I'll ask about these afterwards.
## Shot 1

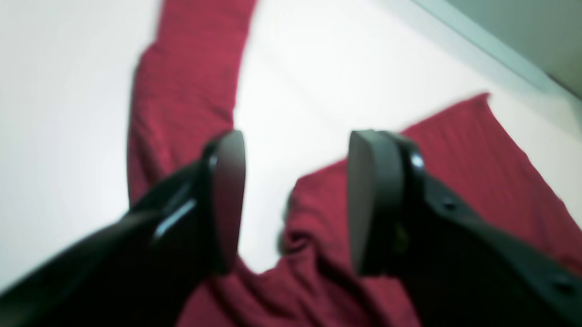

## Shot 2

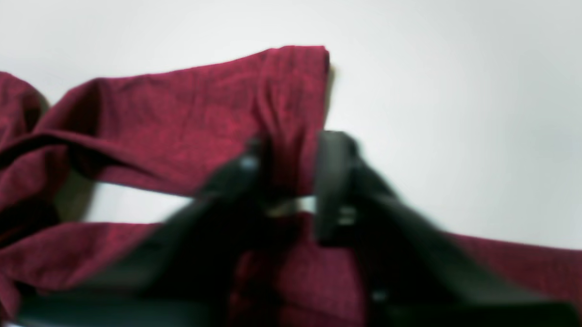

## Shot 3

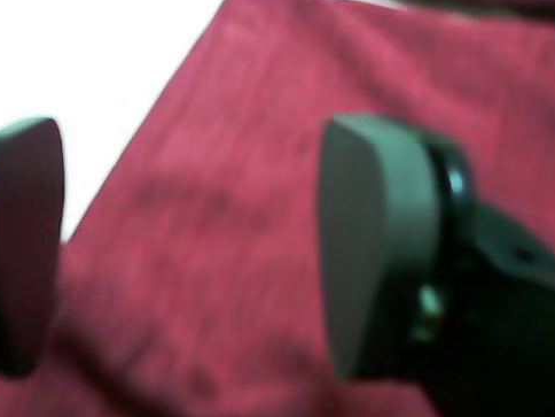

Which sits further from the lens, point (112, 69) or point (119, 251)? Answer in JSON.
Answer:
{"answer": "point (112, 69)"}
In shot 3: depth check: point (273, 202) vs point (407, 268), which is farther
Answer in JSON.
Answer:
{"answer": "point (273, 202)"}
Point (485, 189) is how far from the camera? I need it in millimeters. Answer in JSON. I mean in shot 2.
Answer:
{"answer_mm": 111}
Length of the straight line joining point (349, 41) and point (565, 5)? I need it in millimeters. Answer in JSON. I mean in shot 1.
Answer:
{"answer_mm": 402}
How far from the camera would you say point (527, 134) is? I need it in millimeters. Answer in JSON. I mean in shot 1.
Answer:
{"answer_mm": 456}
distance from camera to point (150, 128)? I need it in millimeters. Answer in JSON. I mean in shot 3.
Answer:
{"answer_mm": 197}
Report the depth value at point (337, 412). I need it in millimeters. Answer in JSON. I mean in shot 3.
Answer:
{"answer_mm": 157}
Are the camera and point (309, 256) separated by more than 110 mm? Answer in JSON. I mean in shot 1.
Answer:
{"answer": true}
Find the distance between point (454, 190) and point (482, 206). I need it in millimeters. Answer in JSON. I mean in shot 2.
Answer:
{"answer_mm": 13}
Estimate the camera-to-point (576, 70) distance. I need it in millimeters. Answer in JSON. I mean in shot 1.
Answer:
{"answer_mm": 603}
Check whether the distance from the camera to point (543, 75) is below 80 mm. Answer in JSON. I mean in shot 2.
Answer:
{"answer": false}
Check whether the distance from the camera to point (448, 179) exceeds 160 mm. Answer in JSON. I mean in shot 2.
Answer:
{"answer": false}
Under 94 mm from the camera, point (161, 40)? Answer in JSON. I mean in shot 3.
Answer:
{"answer": false}
